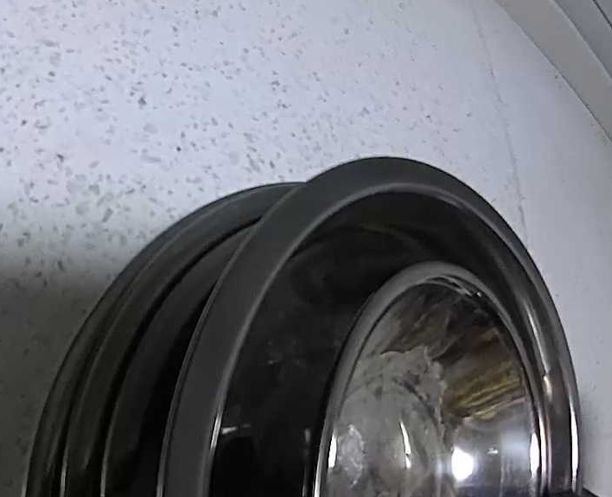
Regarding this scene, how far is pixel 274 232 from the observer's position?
107 mm

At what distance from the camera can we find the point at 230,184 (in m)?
0.169

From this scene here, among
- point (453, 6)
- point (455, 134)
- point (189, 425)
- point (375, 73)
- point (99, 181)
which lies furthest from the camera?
point (453, 6)

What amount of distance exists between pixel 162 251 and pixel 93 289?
0.083ft

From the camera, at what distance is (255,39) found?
0.202 m

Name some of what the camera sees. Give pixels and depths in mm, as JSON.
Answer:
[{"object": "stainless steel bowl", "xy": [433, 422], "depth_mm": 182}]

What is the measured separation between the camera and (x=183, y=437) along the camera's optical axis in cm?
8.2

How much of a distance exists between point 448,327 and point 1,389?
5.48 inches

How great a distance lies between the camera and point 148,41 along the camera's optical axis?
0.547ft

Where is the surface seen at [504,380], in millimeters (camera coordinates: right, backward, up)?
(77, -187, -47)

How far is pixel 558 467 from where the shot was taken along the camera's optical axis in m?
0.183

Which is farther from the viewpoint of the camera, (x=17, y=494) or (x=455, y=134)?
(x=455, y=134)

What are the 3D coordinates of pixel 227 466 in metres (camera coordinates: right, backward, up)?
(-0.014, -0.096, -0.042)

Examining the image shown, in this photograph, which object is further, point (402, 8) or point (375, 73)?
point (402, 8)

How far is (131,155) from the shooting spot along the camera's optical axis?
14.9 centimetres

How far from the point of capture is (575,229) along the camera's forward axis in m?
0.390

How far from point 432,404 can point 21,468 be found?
0.138 m

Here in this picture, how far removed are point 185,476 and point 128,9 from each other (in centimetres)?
15.5
